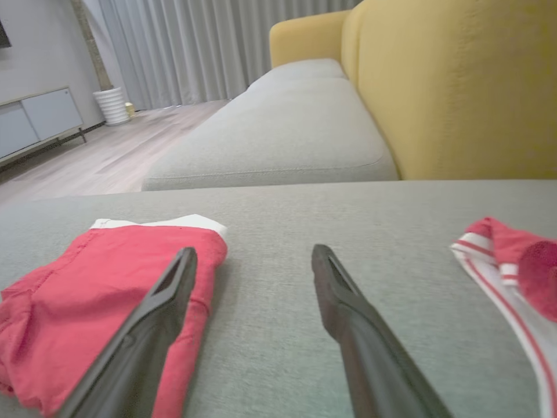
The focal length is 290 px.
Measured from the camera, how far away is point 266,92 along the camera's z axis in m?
1.157

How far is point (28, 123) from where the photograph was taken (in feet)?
6.712

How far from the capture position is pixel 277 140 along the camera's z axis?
0.636 m

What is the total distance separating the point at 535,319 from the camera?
0.563 ft

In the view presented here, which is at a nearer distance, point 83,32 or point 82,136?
point 82,136

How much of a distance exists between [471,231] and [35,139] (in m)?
2.838

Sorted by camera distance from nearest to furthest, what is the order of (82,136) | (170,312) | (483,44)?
(170,312) → (483,44) → (82,136)

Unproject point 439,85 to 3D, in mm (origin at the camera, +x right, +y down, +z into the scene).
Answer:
(237, -182, 456)

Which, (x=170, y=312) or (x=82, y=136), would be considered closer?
(x=170, y=312)

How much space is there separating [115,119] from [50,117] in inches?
38.74

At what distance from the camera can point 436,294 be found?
0.204 meters

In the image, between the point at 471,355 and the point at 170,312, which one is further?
the point at 471,355

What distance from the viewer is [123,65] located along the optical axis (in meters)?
3.625

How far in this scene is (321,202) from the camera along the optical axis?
0.341 m

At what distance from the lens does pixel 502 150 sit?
1.467 ft

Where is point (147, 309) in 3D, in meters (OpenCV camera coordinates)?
(-0.035, 0.027, 0.072)

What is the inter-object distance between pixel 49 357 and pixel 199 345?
89mm

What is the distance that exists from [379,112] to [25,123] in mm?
2536

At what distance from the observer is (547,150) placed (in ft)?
1.430

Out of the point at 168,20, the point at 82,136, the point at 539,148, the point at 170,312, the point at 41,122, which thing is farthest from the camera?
the point at 168,20

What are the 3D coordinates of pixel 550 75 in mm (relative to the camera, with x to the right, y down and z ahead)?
(346, -169, 392)

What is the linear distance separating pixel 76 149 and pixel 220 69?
1.948 m

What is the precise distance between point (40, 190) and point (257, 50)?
276.7 cm
